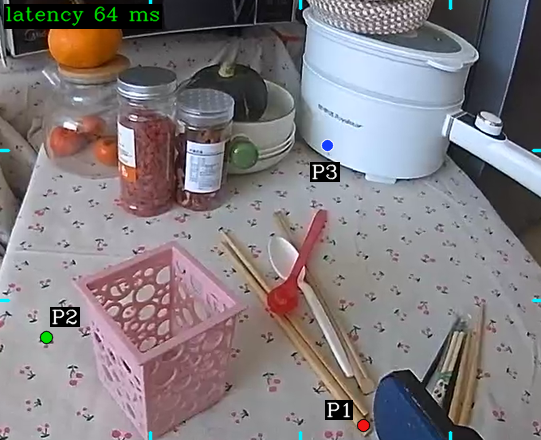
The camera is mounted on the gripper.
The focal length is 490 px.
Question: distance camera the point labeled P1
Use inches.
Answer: 13.3

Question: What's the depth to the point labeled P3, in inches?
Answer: 24.6

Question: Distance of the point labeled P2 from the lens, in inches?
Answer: 14.2

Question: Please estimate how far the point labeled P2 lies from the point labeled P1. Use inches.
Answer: 10.3

